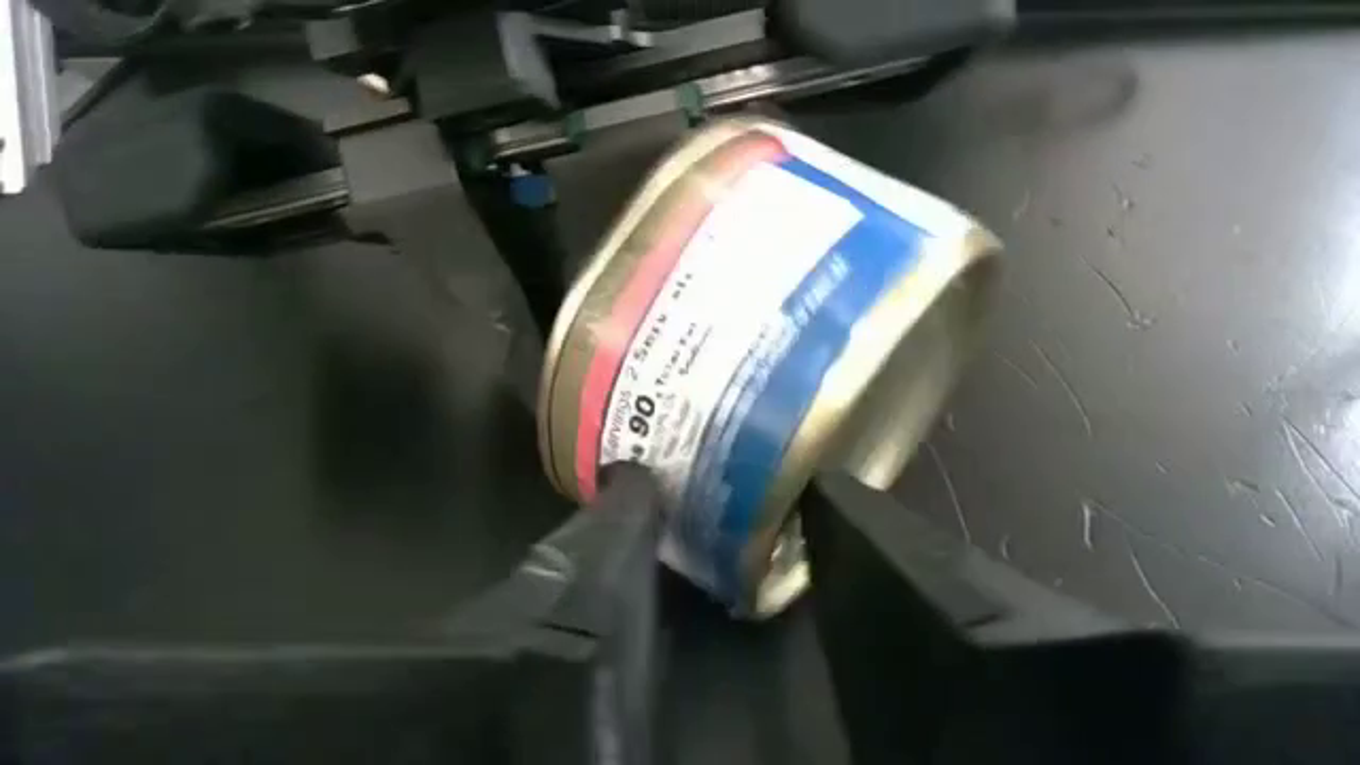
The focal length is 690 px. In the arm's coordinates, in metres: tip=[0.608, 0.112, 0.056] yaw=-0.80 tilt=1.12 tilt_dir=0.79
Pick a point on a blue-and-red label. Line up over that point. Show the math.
Blue-and-red label: pixel (742, 319)
Where the gripper would land: (744, 495)
Error right in the image ≈ 0.000 m
Error up in the image ≈ 0.016 m
Image right, in the arm's axes = (cos(yaw), sin(yaw)) = (cos(-0.80), sin(-0.80)) = (0.697, -0.717)
Image up, in the arm's axes = (-sin(yaw), cos(yaw)) = (0.717, 0.697)
Move = error right × image right + error up × image up = 0.000 × (0.697, -0.717) + 0.016 × (0.717, 0.697) = (0.011, 0.011) m
Target = tip + move = (0.608, 0.112) + (0.011, 0.011) = (0.619, 0.123) m
Length of the move = √(0.011² + 0.011²) = 0.016 m
Already lined up (within 0.02 m)? 0.016 < 0.02, so yes
